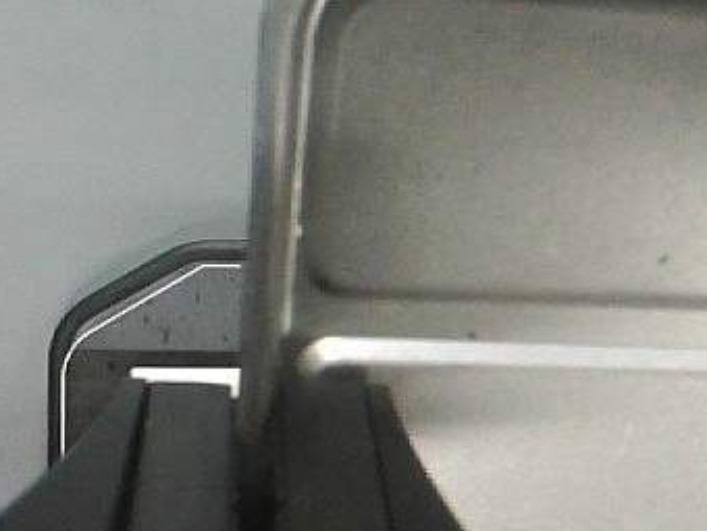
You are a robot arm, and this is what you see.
**Question:** Am I right that the surface at (38, 55) is closer to the camera than the surface at (585, 36), or not?
**Answer:** No

**Question:** Am I right that the surface at (30, 121) is closer to the camera than the surface at (441, 200), or not?
**Answer:** No

**Question:** Am I right that the surface at (11, 332) is closer to the camera than the surface at (670, 223), or not?
**Answer:** No

**Question:** Range to the surface at (446, 380)?
**Answer:** Approx. 0.159 metres

